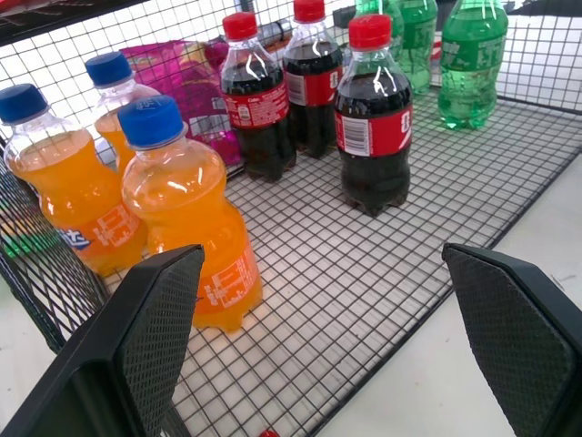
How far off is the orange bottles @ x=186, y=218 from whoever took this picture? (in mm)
approx. 191 mm
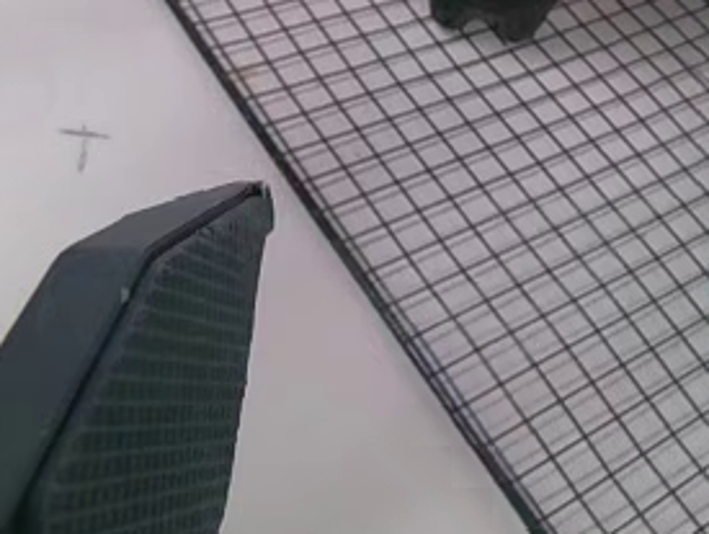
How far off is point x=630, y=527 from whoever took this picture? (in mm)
approx. 277 mm
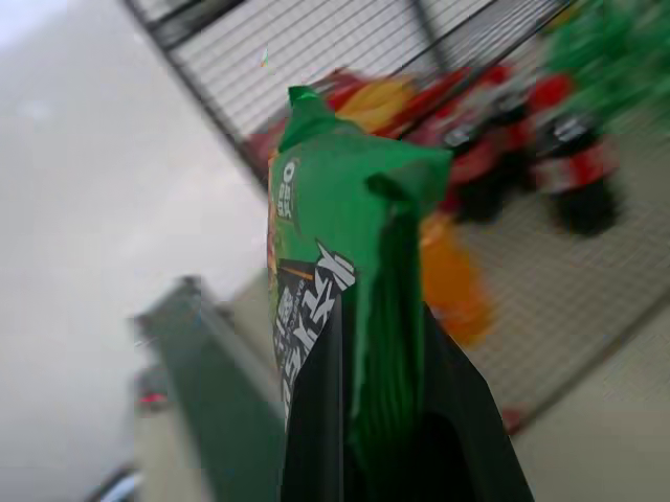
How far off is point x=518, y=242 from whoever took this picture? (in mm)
approx. 422 mm
